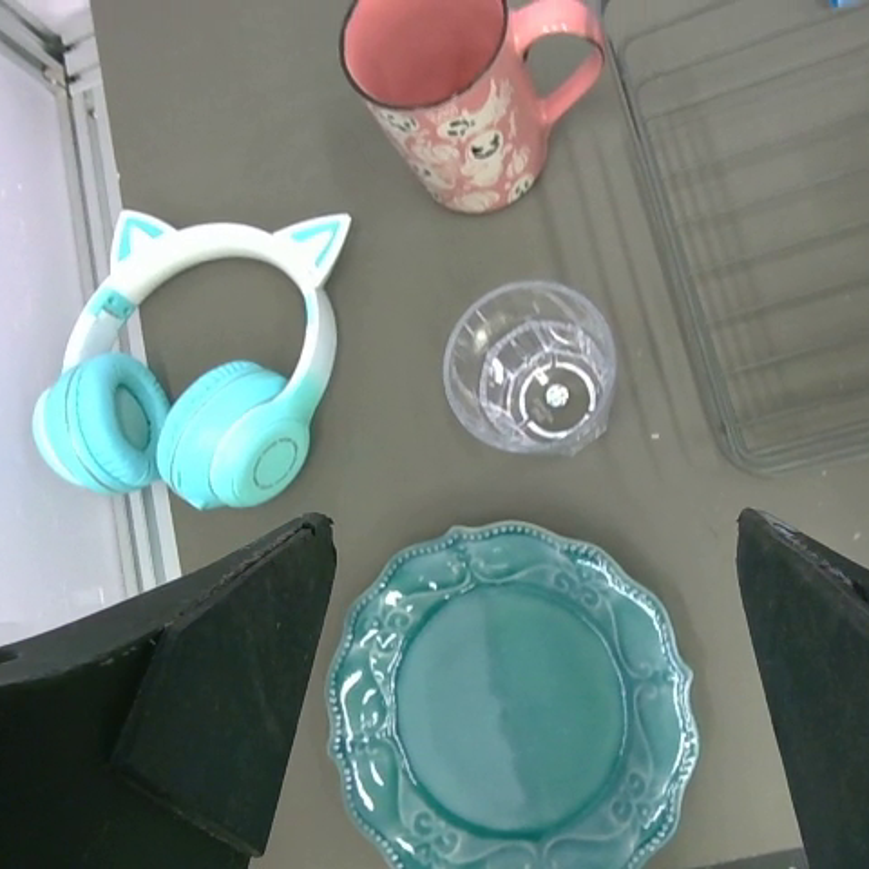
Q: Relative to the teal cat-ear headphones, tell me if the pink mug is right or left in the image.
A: Right
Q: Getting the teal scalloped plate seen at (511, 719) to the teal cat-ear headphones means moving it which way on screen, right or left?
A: Left
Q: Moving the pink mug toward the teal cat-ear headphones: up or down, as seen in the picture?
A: Down
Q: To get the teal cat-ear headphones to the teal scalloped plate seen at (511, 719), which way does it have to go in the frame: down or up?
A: Down
